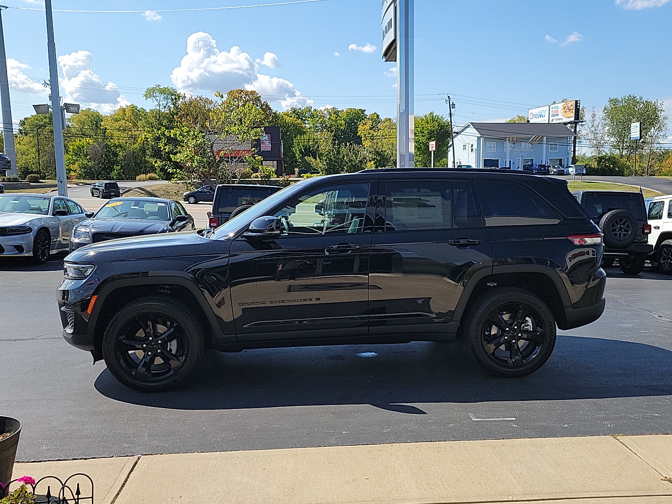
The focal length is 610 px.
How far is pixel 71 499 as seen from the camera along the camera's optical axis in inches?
139

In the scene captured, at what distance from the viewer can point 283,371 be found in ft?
19.8

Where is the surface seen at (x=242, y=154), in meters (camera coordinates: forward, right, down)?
(43.95, -6.60, -6.96)

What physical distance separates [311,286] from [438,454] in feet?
6.26

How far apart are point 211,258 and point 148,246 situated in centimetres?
57

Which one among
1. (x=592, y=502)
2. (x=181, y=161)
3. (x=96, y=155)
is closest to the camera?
(x=592, y=502)

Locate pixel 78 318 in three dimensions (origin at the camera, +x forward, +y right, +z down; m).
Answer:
(5.34, -2.20, 0.57)

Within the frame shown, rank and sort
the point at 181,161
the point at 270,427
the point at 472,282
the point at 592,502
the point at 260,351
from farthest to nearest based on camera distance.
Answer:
the point at 181,161, the point at 260,351, the point at 472,282, the point at 270,427, the point at 592,502

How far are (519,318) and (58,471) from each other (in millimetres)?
3954

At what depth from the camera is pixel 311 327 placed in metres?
5.42

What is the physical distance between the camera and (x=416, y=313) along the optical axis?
5512mm

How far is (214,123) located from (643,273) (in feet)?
108

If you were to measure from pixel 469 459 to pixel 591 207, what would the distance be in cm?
1119

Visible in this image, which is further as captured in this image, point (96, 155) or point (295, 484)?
point (96, 155)

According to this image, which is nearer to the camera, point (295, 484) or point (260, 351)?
point (295, 484)

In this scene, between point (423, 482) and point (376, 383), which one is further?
point (376, 383)

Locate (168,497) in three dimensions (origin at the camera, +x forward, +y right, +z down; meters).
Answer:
(3.54, -0.96, 1.42)

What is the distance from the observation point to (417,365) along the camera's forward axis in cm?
621

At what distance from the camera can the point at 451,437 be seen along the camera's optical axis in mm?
4363

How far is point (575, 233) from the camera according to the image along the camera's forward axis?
5674 mm

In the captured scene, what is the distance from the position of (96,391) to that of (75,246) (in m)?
9.45

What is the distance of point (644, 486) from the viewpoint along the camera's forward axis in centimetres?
354

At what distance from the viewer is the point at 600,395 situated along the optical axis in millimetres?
5266
